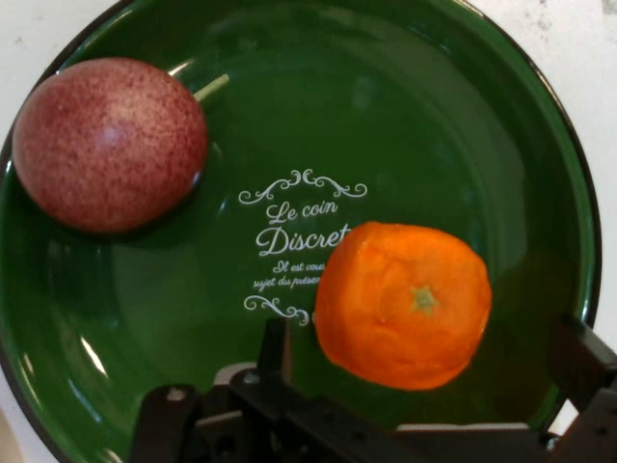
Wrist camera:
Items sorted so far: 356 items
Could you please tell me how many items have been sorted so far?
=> 356 items
At what distance from the camera does the mandarin at (405, 304) appear? Measure in cm.
=> 19.3 cm
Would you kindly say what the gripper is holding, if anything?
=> It doesn't appear to be holding anything.
The spot at (87, 167) or the spot at (174, 298): which one is nearer the camera?
=> the spot at (87, 167)
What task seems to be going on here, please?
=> Possibly picking up or placing fruit.
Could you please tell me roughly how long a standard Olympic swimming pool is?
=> 50 metres
Which is farther out, the spot at (27, 271) or the spot at (14, 22)?
=> the spot at (14, 22)
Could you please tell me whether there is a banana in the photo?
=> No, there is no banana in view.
Work out which of the plate at (434, 126) and the spot at (43, 88) is closer to the camera.
=> the spot at (43, 88)
